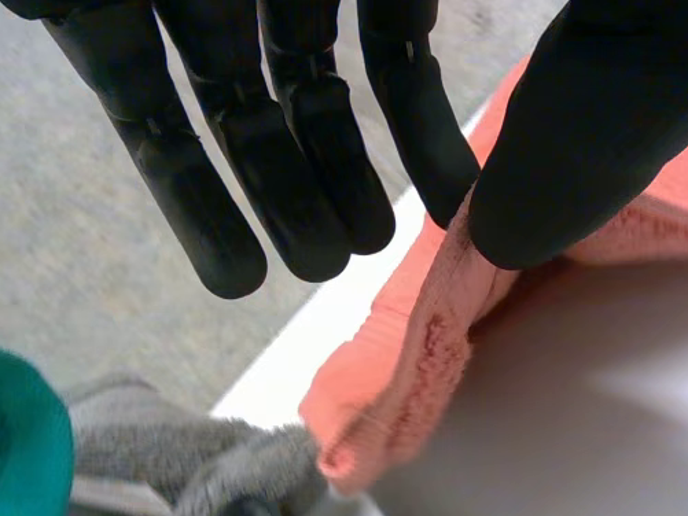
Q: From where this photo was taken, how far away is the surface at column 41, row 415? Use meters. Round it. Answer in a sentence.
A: The surface at column 41, row 415 is at a depth of 0.16 m.
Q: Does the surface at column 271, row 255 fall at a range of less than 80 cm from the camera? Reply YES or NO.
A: YES
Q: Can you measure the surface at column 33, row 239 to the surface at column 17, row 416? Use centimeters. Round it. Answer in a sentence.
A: Taking depth into account, the surface at column 33, row 239 and the surface at column 17, row 416 are 44 cm apart.
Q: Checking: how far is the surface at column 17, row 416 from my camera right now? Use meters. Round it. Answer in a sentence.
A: The estimated depth of the surface at column 17, row 416 from the camera is 0.16 m.
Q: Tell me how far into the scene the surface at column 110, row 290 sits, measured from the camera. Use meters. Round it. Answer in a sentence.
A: The distance between the lens and the surface at column 110, row 290 is 0.56 m.
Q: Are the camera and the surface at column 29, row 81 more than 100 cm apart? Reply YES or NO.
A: NO
